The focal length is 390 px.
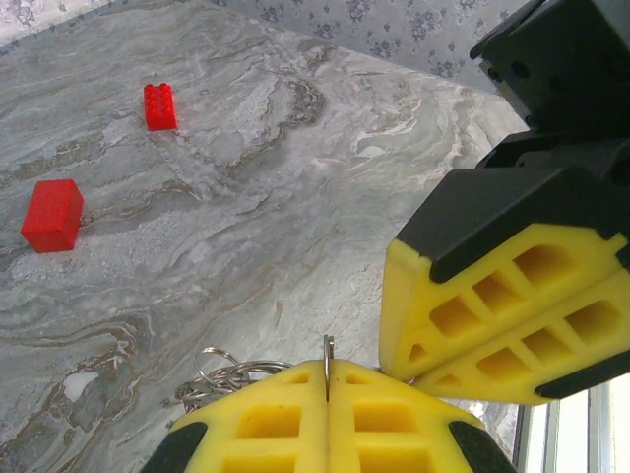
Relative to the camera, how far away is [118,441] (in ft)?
0.807

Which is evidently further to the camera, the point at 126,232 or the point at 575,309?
the point at 126,232

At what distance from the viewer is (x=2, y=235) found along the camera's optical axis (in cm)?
33.4

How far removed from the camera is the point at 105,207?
36.5 centimetres

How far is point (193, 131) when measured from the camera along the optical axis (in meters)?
0.449

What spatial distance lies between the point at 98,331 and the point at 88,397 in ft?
0.160

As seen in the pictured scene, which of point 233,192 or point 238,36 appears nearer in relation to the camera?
point 233,192

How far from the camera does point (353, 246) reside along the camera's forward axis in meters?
0.367

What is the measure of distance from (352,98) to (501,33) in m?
0.460

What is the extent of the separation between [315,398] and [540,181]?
2.42 inches

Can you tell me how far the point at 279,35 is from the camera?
62.5 cm

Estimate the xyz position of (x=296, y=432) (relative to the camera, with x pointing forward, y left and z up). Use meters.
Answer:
(0.071, 0.004, -0.036)

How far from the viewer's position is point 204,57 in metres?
0.558

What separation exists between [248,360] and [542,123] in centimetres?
25.0

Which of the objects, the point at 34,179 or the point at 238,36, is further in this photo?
the point at 238,36

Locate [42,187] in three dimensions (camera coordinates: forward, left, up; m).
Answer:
(0.333, 0.242, 0.043)

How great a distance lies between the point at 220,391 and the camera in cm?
27.0
